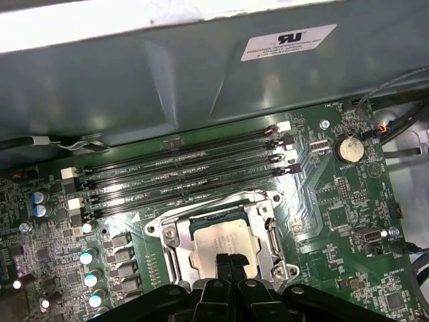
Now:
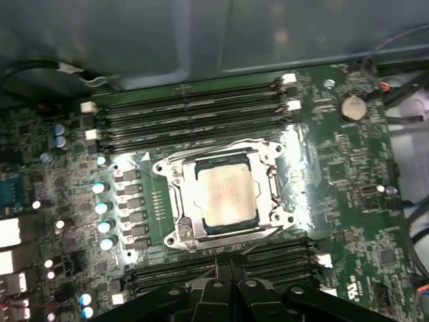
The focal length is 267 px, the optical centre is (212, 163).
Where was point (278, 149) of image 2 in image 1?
[276, 199]
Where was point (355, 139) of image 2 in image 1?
[354, 180]
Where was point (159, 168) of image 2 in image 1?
[152, 229]
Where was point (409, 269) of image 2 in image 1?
[417, 311]
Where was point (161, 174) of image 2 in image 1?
[153, 236]
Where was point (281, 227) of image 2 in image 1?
[285, 281]
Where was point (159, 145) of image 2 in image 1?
[149, 204]
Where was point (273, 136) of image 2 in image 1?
[270, 185]
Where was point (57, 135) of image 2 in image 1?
[37, 203]
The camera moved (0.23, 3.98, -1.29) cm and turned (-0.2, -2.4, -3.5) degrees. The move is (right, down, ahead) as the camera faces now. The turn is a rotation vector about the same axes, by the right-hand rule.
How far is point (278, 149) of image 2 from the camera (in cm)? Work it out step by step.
Same point in image 1: (276, 199)
Lens distortion: small
Without the rotation = (276, 199) rotated by (0.2, 2.4, 3.5) degrees = (286, 203)
Parallax in y = 203 - 149 = 54 px
Pixels from centre = 203 - 163 = 40 px
Depth = (focal length * move down - pixels from centre * move ahead) / parallax = (267 * 3.98 - 40 * (-1.29)) / 54 = (1062.66 - (-51.6)) / 54 = 1114.26 / 54 = 20.6 cm
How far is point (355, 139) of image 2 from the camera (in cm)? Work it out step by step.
Same point in image 1: (354, 180)
Lens distortion: small
Without the rotation = (354, 180) rotated by (0.2, 2.4, 3.5) degrees = (367, 189)
Parallax in y = 189 - 139 = 50 px
Pixels from centre = 189 - 163 = 26 px
Depth = (focal length * move down - pixels from centre * move ahead) / parallax = (267 * 3.98 - 26 * (-1.29)) / 50 = (1062.66 - (-33.54)) / 50 = 1096.2 / 50 = 21.9 cm
